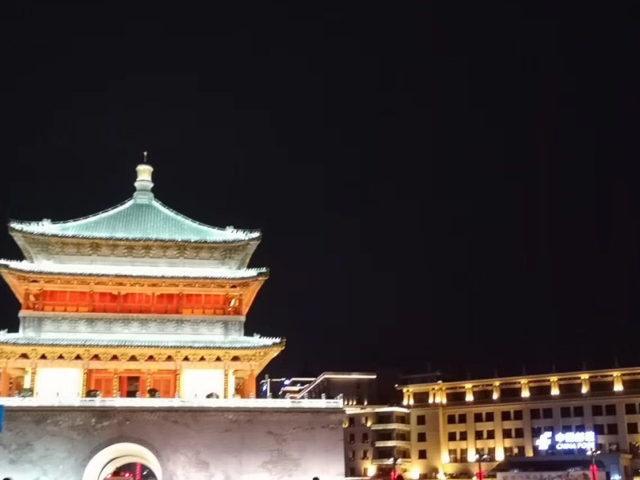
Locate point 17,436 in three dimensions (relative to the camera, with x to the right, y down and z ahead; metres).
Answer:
(-12.96, 8.44, 32.36)

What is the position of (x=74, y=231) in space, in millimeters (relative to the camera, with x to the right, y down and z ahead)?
(-11852, -392, 36504)

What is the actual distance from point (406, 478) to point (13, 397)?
52.3 meters

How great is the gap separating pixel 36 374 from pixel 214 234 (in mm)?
10550

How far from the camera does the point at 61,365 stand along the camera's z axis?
115ft

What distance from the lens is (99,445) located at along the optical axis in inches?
1290

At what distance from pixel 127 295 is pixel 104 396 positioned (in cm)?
487

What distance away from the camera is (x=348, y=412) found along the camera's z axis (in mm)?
75051

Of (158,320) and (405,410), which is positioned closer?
(158,320)

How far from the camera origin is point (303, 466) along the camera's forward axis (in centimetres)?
3393

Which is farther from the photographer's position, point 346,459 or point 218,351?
point 346,459

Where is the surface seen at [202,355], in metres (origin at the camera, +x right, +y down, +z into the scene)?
(-5.57, 5.47, 35.52)

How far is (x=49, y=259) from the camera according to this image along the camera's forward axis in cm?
3634

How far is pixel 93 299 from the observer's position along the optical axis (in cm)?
3597

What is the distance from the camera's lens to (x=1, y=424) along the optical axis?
1456cm

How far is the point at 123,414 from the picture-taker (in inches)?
1310

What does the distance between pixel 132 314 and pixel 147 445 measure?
6344 mm

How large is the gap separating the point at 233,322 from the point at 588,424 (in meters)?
45.6

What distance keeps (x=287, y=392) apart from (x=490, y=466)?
2129 cm

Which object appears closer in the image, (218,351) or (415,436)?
(218,351)

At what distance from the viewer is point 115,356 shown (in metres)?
35.4
